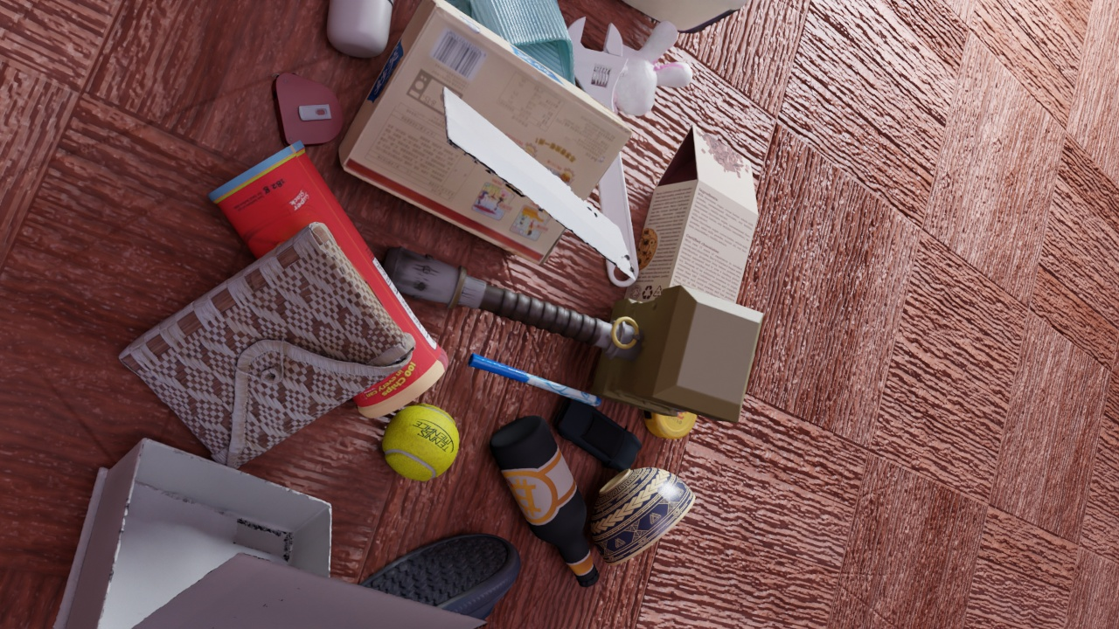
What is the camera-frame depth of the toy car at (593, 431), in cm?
82.6
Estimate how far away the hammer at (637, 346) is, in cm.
73.7
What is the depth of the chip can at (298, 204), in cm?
64.4
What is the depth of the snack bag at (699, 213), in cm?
87.3
